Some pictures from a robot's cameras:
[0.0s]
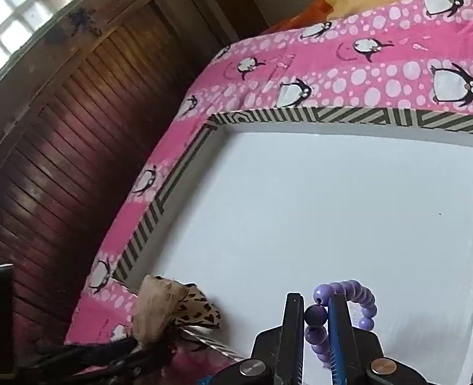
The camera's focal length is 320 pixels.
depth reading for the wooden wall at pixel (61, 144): 49 centimetres
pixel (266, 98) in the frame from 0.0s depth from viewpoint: 41 centimetres
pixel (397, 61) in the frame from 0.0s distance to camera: 30 centimetres
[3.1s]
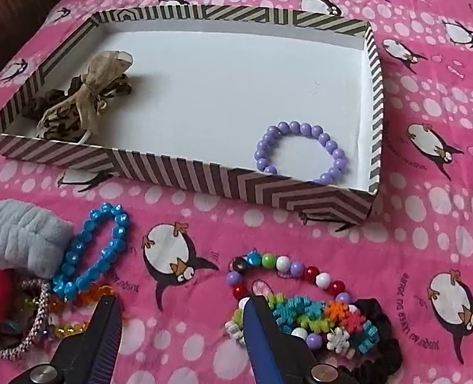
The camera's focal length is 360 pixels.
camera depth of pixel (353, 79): 32 centimetres
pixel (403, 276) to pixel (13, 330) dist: 25 centimetres
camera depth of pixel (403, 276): 21 centimetres
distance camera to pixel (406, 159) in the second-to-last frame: 25 centimetres
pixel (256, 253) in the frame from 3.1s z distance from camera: 21 centimetres
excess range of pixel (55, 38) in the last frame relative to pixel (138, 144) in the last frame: 13 centimetres
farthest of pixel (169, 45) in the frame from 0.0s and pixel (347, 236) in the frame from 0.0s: Pixel (169, 45) in the frame from 0.0s
